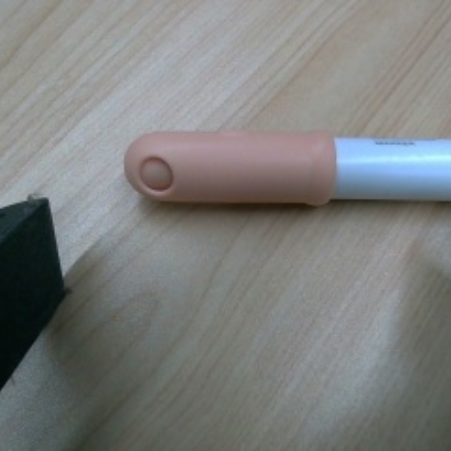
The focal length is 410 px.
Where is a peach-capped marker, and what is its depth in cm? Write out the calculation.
Pixel: (186, 166)
Edges: (375, 139), (375, 198)
Apparent span = 198 - 139 = 59 px
Actual span: about 1.3 cm
Depth = focal length * actual span / apparent span = 410 * 1.3 / 59 = 9.0 cm
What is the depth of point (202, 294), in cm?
9.4
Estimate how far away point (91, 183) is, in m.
0.10
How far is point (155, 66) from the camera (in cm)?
11.9
